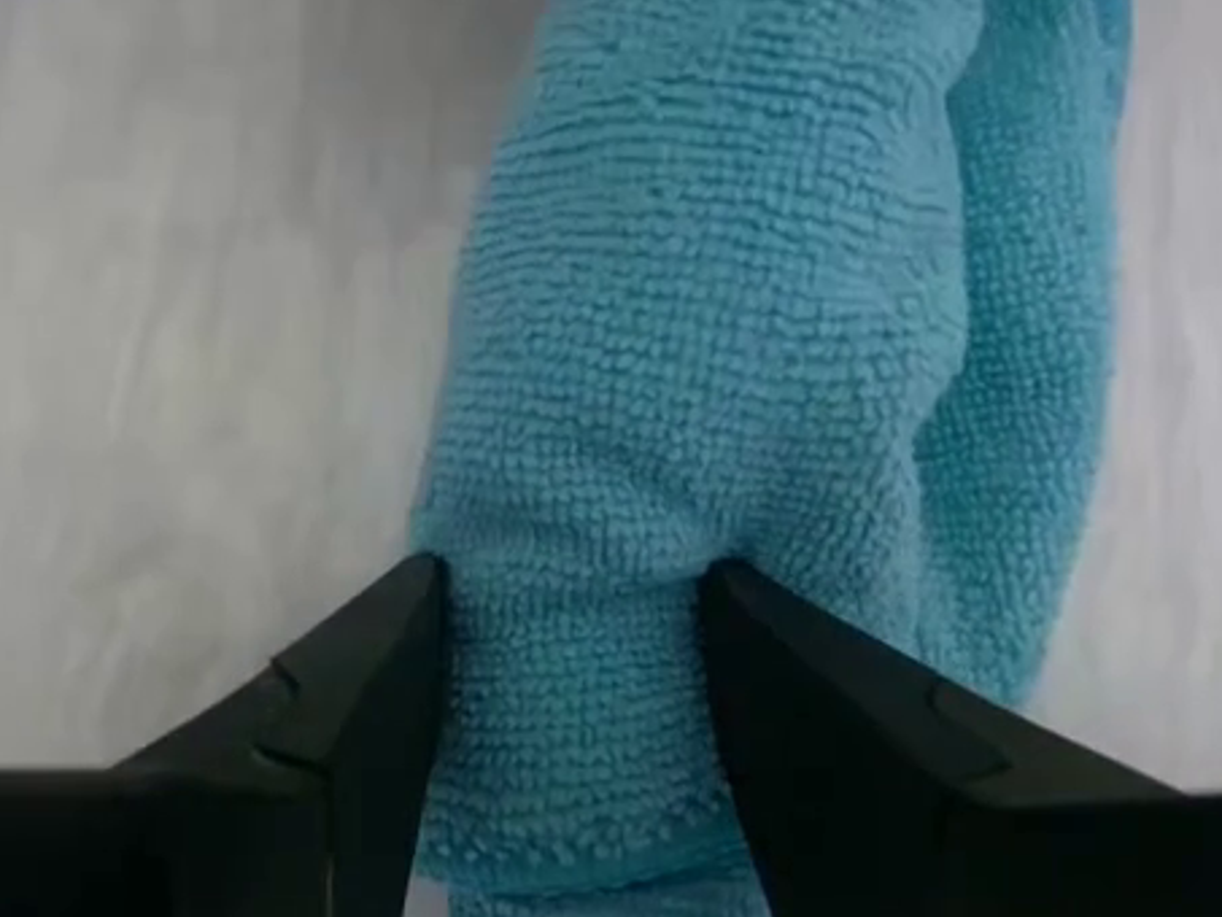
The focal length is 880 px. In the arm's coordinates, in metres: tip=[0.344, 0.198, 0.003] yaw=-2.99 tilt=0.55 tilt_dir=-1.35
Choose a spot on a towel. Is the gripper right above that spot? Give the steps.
Towel: pixel (762, 354)
Going straight down, the gripper lands at: (575, 586)
Error right in the picture: about 0.019 m
Error up in the picture: about 0.023 m
Picture right, in the arm's axes = (cos(yaw), sin(yaw)) = (cos(-2.99), sin(-2.99)) = (-0.989, -0.151)
Picture up, in the arm's axes = (-sin(yaw), cos(yaw)) = (0.151, -0.989)
Move = error right * picture right + error up * picture up = 0.019 * (-0.989, -0.151) + 0.023 * (0.151, -0.989) = (-0.015, -0.026) m
New position = tip + move = (0.344, 0.198) + (-0.015, -0.026) = (0.329, 0.172) m
Length of the move = sqrt((-0.015)^2 + (-0.026)^2) = 0.030 m
Lined up (within 0.02 m)? 0.030 >= 0.02, so no
